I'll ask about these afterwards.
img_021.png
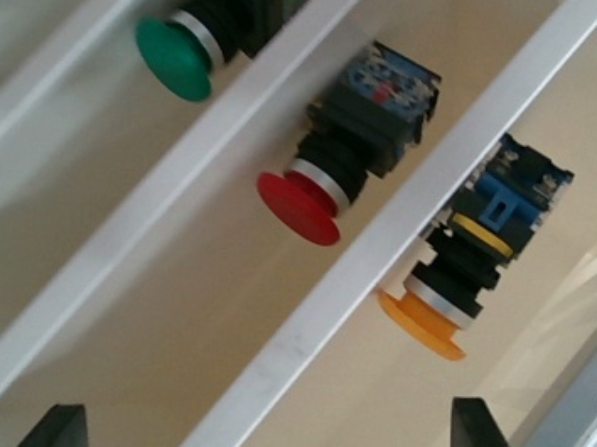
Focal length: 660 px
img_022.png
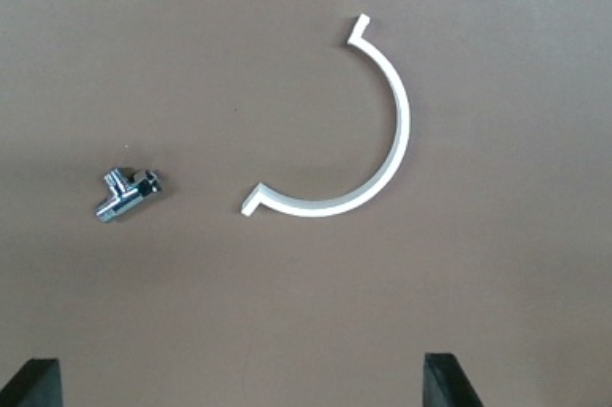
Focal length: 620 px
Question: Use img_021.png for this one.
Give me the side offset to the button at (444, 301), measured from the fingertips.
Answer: Right by 5.6cm.

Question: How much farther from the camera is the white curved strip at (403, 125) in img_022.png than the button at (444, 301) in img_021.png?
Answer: 28.3cm.

